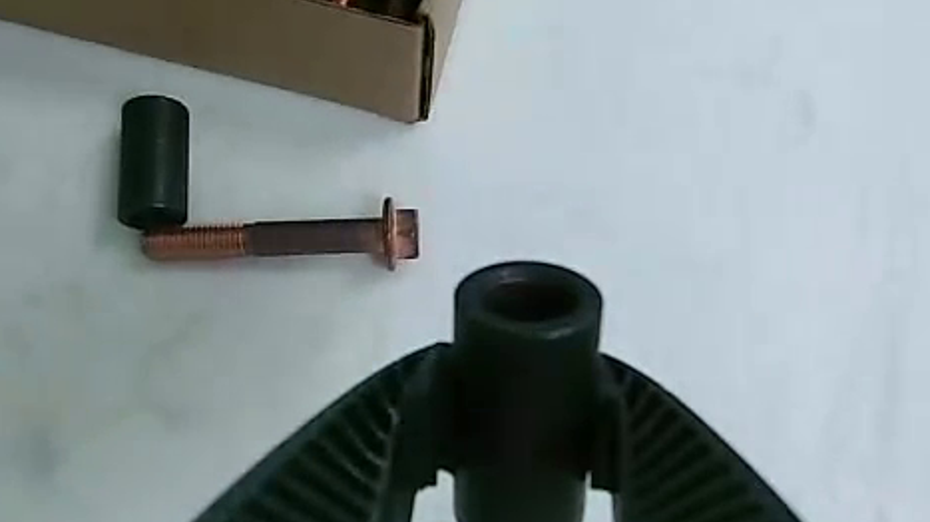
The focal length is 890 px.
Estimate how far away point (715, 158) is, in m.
0.28
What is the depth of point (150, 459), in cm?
22.7
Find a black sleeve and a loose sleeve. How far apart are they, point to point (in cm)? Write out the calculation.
Black sleeve: pixel (526, 371), depth ≈ 12.3 cm
Loose sleeve: pixel (156, 162), depth ≈ 24.0 cm
Difference in the image plane ≈ 10.9 cm
Depth difference = 24.0 − 12.3 = 11.7 cm
Distance = √(difference in the image plane² + depth difference²) = √(10.9² + 11.7²) = 16.0 cm
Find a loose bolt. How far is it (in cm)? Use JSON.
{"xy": [283, 240], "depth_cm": 24.3}
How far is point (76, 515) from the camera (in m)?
0.22
